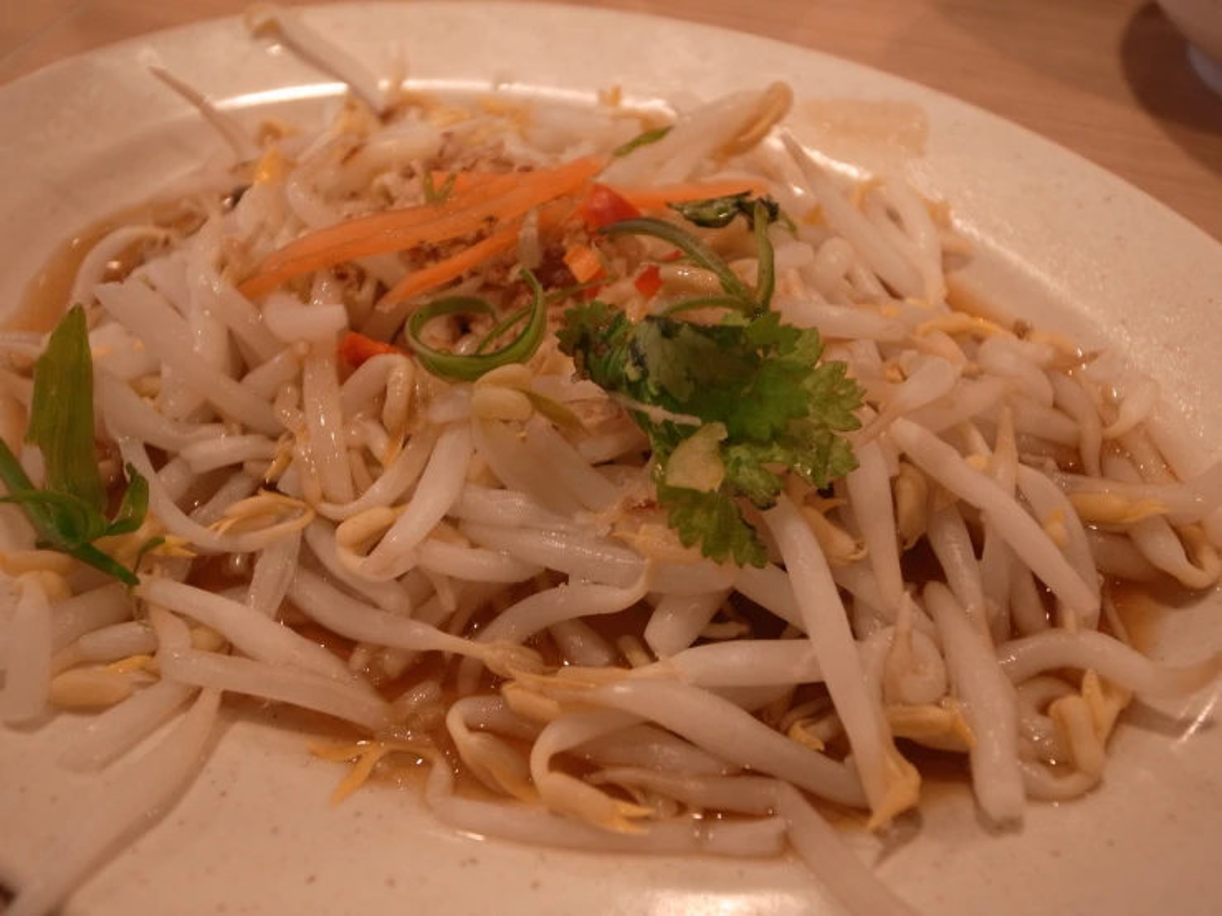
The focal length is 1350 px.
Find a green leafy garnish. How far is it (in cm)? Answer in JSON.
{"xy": [728, 397], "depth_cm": 18.8}
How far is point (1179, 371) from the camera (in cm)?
24.1
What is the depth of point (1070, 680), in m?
0.208
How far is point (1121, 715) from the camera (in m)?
0.201
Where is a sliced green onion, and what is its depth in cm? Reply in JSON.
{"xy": [687, 248], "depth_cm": 20.8}
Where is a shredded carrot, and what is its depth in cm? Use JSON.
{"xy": [430, 225], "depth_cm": 21.9}
